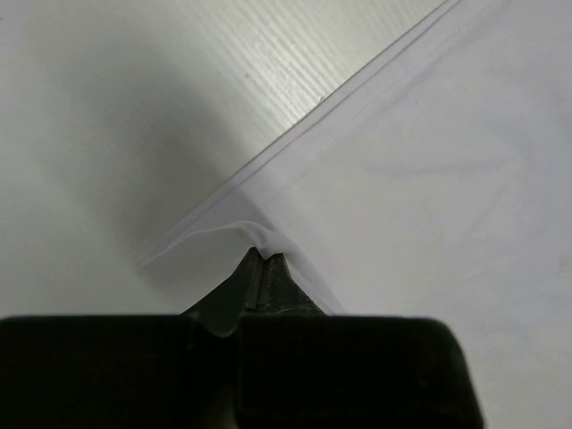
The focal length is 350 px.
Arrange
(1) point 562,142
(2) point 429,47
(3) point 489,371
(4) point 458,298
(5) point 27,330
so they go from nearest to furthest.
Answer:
(5) point 27,330 → (2) point 429,47 → (1) point 562,142 → (4) point 458,298 → (3) point 489,371

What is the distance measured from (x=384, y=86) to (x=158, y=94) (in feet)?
0.416

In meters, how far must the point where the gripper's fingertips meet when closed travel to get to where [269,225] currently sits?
0.072

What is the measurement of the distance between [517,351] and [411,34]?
25.9 cm

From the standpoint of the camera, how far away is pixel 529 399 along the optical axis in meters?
0.303

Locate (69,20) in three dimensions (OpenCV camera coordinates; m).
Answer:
(-0.104, -0.098, 0.172)

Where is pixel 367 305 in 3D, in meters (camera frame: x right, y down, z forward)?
(0.063, 0.062, 0.249)

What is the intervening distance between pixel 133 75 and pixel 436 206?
0.649 feet

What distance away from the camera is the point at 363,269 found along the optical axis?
239 millimetres

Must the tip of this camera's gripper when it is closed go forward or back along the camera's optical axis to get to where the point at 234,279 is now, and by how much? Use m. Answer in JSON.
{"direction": "back", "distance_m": 0.044}

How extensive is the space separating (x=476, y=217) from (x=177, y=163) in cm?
19.8

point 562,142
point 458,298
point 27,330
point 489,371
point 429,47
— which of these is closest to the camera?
point 27,330

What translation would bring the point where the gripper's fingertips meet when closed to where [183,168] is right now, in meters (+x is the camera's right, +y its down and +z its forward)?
(-0.050, -0.045, 0.053)

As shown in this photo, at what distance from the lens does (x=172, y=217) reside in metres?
0.212

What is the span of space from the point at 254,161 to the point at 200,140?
0.033 m

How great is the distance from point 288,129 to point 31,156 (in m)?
0.143

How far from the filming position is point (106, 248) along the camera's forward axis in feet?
0.699

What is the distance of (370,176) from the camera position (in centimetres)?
21.8

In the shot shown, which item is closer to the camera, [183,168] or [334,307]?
[183,168]

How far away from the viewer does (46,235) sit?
0.676ft

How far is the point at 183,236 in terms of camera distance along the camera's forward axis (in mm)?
216

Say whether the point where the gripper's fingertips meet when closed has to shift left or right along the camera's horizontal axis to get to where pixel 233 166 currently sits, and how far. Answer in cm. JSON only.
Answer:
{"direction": "left", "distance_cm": 2.1}

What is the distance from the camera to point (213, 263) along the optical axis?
0.735 ft

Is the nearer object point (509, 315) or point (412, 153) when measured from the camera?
point (412, 153)

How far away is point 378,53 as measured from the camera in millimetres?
194

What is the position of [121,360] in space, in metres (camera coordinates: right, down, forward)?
(-0.015, 0.013, 0.032)
